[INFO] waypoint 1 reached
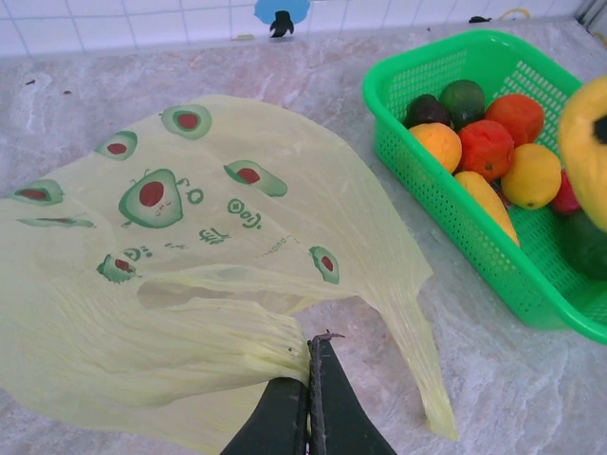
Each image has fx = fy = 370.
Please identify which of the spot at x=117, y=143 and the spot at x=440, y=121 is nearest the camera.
the spot at x=117, y=143
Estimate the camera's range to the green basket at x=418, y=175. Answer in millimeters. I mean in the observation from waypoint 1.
414 mm
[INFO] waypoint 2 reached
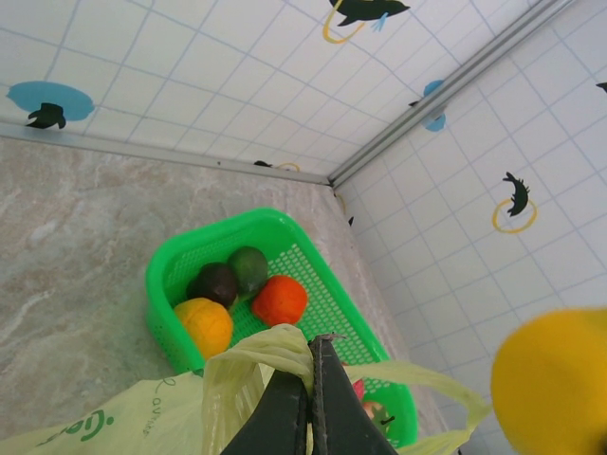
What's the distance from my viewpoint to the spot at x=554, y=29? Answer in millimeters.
667 mm
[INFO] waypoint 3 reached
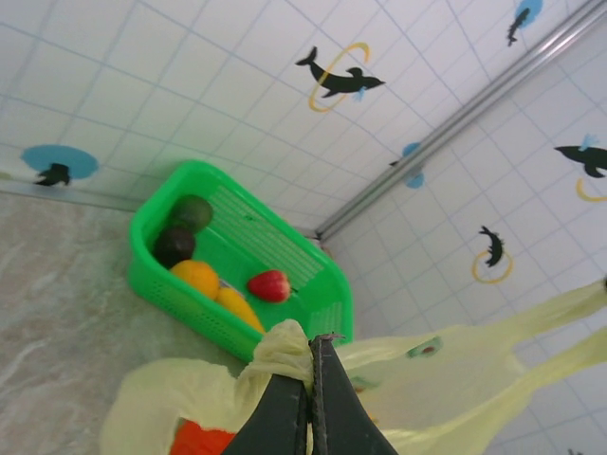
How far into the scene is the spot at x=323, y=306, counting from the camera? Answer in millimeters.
700 mm
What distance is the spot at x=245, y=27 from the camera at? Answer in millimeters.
451 mm
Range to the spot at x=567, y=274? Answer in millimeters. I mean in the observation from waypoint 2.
658 mm
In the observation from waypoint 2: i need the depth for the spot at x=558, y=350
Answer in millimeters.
169 mm
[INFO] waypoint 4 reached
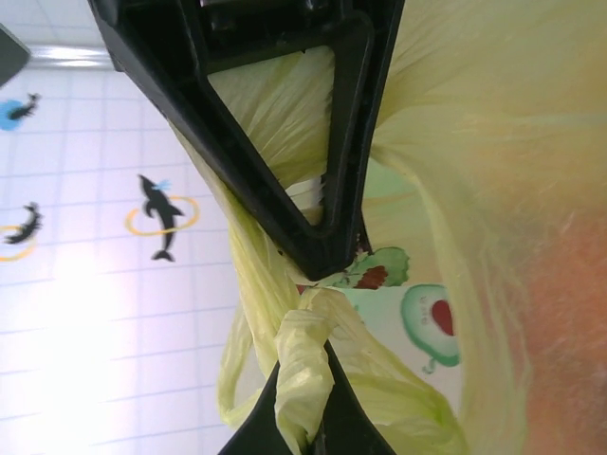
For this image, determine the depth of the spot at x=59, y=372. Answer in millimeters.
581 mm
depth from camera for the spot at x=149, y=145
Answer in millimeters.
731 mm
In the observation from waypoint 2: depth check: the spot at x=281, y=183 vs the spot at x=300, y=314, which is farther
the spot at x=281, y=183
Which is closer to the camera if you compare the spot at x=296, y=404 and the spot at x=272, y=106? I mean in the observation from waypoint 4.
the spot at x=296, y=404
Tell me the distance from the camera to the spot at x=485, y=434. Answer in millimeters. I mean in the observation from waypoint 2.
742 mm
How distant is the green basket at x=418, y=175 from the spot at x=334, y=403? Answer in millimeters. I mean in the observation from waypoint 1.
383 mm
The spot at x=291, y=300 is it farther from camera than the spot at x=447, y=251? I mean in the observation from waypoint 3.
nope
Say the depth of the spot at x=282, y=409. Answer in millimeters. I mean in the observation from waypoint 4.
61 mm
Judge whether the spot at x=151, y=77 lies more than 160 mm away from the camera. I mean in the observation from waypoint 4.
nope
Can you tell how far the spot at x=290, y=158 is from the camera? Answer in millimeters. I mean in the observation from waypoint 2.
808 mm
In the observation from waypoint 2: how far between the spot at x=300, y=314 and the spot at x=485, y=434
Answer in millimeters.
534 mm
